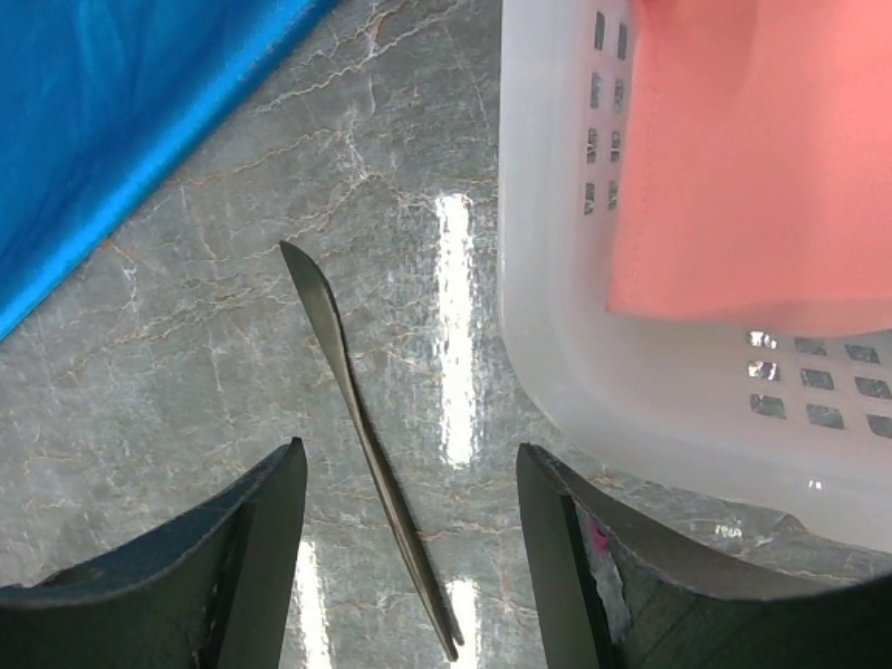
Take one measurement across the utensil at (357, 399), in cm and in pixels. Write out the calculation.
Real size: about 20.9 cm
Opposite edges: (297, 247), (457, 653)
Size in the image = sqrt((457 - 297)^2 + (653 - 247)^2) = 436 px
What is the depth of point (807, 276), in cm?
11.6
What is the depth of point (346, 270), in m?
0.255
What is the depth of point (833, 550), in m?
0.213
